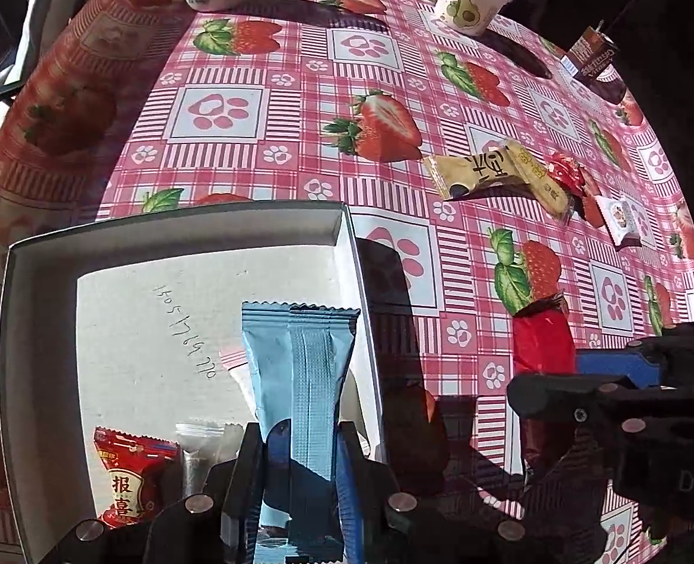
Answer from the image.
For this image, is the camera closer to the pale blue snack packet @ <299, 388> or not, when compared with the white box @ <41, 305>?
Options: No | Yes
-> Yes
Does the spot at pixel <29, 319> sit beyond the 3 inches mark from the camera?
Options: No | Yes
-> Yes
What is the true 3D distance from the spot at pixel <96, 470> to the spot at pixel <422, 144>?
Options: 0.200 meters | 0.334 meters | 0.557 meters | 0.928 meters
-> 0.334 meters
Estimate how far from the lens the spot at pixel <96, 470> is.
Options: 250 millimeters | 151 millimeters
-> 151 millimeters
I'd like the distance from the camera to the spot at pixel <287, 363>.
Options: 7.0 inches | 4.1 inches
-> 4.1 inches
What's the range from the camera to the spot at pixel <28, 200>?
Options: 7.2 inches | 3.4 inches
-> 7.2 inches
